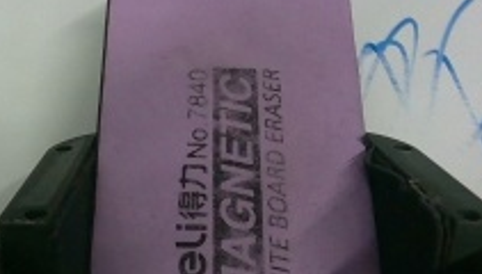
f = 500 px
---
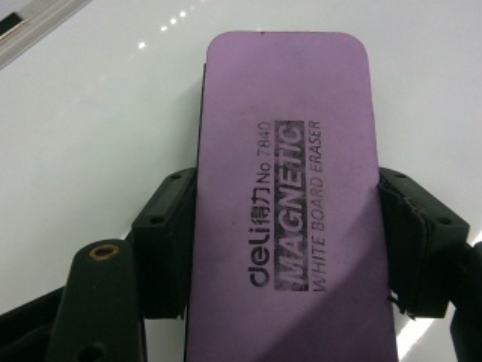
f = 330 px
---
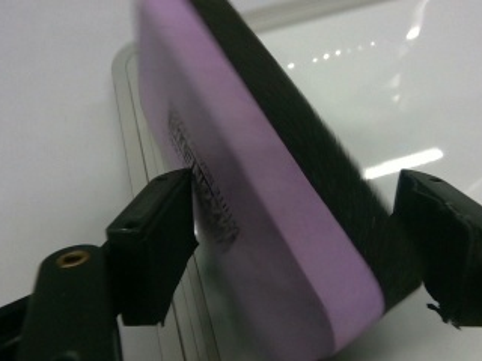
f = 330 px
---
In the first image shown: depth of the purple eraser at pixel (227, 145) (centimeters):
8.6
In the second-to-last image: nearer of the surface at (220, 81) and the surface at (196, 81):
surface at (220, 81)
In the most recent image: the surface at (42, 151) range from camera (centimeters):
15.7
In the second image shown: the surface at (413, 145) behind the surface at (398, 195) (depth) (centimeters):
4.7
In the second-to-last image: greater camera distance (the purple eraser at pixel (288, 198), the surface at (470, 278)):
purple eraser at pixel (288, 198)
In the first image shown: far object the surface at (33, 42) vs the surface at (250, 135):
surface at (33, 42)
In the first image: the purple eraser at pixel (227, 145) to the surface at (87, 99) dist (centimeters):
5.4
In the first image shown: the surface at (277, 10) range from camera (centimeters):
9.7
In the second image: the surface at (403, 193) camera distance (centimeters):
7.5
